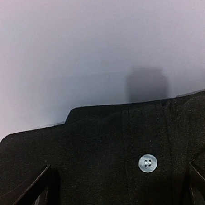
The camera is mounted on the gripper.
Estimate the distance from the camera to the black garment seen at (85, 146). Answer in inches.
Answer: I'd estimate 4.1 inches.
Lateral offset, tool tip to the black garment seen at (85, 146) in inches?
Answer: About 0.9 inches left.
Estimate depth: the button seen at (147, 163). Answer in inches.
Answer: 3.5 inches from the camera.
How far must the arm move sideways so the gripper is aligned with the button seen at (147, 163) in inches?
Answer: I'd say 0.7 inches right.
